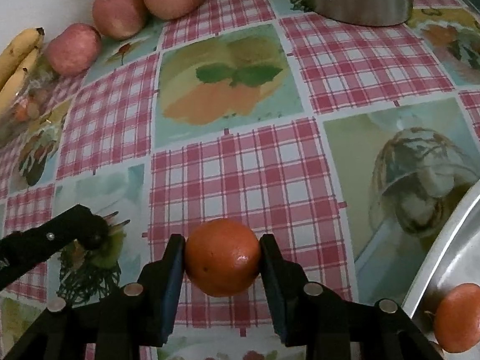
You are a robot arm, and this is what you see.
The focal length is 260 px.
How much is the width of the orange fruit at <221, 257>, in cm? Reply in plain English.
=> roughly 3.2 centimetres
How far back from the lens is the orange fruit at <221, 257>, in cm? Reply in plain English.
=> 10.1 centimetres.
